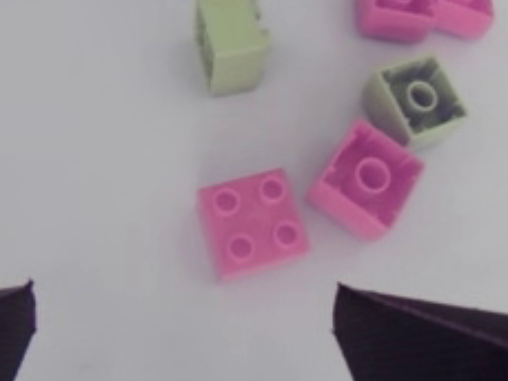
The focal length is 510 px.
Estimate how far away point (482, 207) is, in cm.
18.9
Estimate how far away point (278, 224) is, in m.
0.17
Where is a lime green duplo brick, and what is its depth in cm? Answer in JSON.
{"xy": [234, 40], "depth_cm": 17.8}
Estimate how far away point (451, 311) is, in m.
0.07
